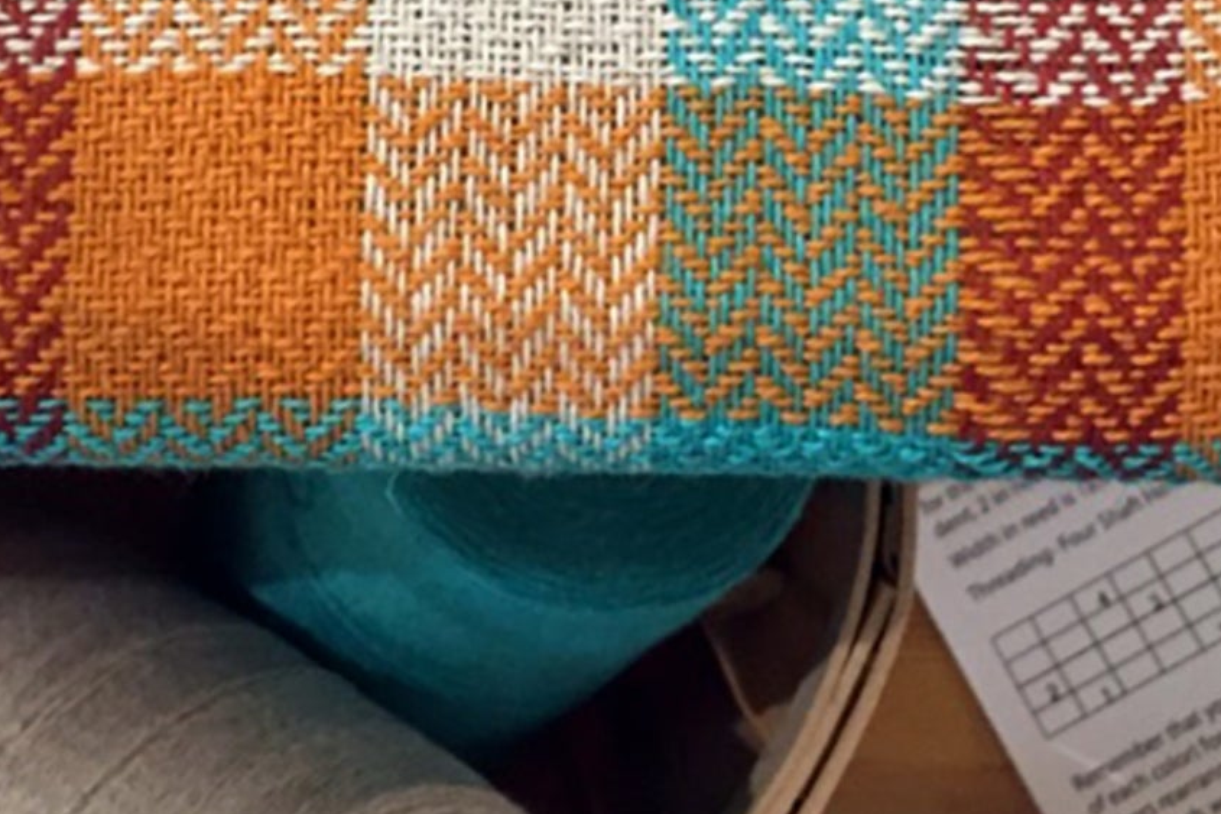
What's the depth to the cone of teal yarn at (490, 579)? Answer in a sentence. The distance from the camera to the cone of teal yarn at (490, 579) is 28.4 in.
